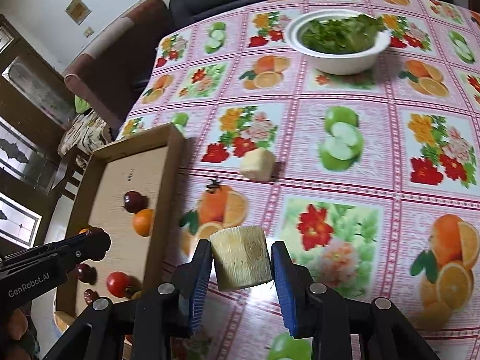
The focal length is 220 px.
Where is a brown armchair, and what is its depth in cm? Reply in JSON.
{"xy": [110, 72], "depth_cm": 106.2}
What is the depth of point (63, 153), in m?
1.91
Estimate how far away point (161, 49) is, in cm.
45.0
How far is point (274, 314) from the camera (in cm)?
17.2
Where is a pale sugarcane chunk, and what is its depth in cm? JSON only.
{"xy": [238, 249], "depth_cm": 10.9}
